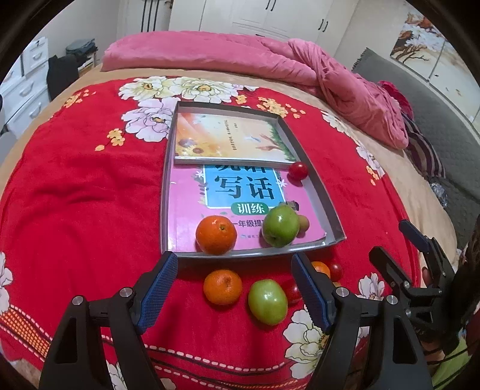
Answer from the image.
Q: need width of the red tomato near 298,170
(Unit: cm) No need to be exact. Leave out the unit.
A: 3
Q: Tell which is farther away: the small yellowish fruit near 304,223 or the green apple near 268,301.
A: small yellowish fruit
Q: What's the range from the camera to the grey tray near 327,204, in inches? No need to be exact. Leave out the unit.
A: 10
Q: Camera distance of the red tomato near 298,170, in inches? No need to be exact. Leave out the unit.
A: 11
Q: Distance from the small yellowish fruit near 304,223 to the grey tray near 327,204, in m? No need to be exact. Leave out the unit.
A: 0.06
